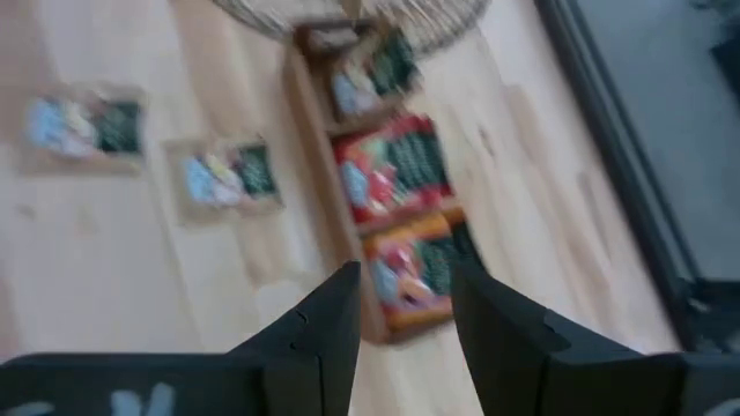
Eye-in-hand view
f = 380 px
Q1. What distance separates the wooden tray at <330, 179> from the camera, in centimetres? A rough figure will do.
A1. It's about 27 cm away.

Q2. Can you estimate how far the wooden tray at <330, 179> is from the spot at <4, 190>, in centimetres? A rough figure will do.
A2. Around 21 cm, point to point.

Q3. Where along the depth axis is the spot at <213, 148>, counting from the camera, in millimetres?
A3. Roughly 290 mm.

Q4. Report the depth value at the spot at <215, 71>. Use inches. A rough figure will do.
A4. Roughly 12 in from the viewpoint.

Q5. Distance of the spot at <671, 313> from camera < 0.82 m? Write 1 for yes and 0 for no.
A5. 1

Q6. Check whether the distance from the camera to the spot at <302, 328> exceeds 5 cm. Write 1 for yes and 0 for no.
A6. 1

